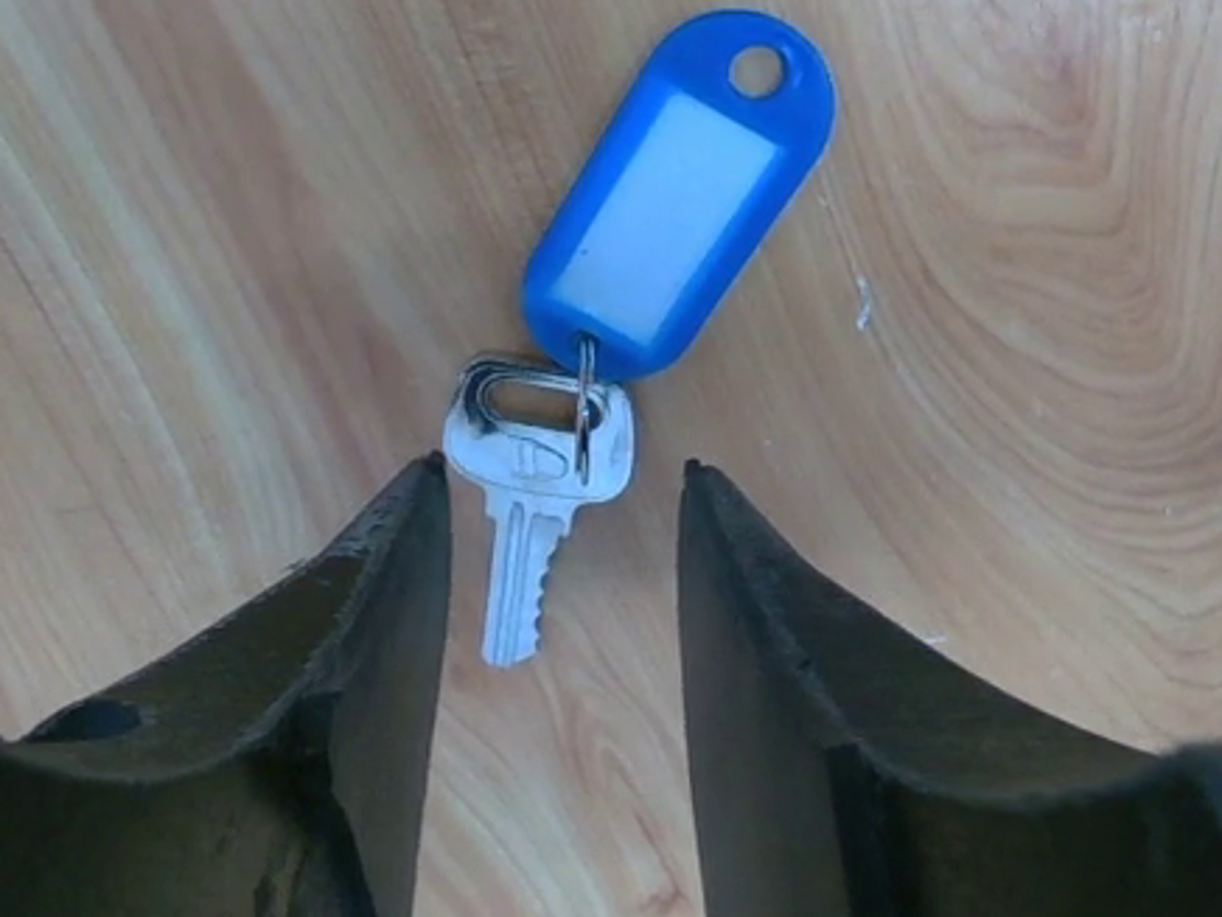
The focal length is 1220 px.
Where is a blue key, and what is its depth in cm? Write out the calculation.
Pixel: (707, 152)
Edge pixels: (564, 362), (788, 26)
Size in pixels = √((788 − 564)² + (362 − 26)²) = 404 px
Actual size ≈ 4.8 cm
Depth = focal length × actual size / size in pixels = 1220 × 4.8 / 404 = 14.5 cm
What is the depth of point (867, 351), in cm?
15.0
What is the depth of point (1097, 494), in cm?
15.8
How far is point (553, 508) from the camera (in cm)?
16.0
